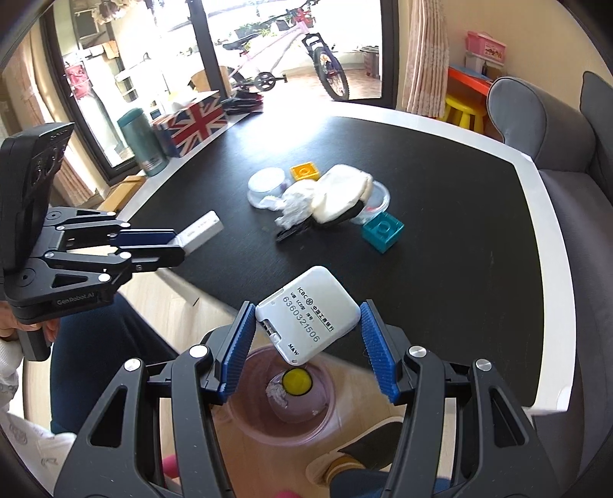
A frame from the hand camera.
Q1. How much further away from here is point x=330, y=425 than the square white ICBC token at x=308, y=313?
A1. 36.2 cm

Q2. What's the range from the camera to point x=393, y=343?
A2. 8.3 cm

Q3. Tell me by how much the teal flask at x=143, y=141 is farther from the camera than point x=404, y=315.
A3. 16.4 cm

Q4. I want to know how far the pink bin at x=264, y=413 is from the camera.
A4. 48.5 cm

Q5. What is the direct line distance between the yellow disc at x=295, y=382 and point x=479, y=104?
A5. 170.2 cm

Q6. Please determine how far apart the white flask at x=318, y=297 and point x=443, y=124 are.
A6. can't see any white flask

